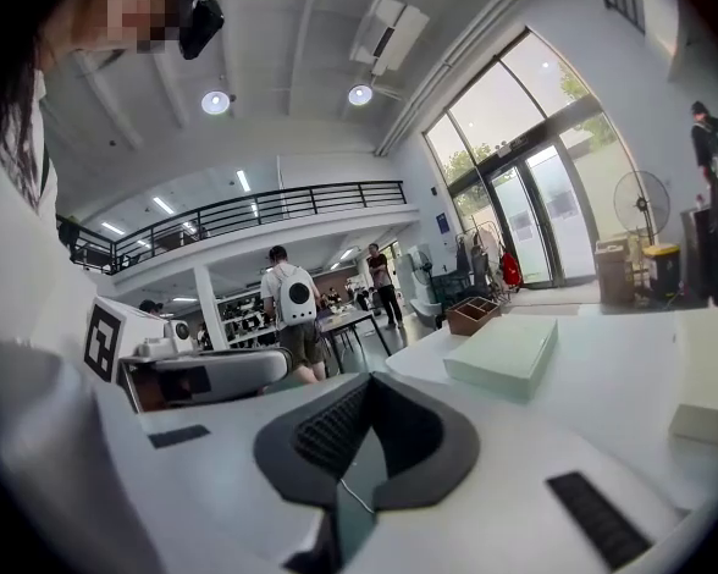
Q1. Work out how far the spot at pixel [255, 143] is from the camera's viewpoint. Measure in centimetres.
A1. 362.1 cm

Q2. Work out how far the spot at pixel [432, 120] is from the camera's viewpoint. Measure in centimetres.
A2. 328.9 cm

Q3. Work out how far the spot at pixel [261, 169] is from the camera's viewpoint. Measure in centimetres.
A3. 438.2 cm

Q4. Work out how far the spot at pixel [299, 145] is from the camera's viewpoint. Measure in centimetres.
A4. 397.4 cm

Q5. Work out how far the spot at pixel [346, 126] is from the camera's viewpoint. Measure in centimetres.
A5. 430.9 cm

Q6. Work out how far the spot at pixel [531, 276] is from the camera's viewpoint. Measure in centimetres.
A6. 262.3 cm

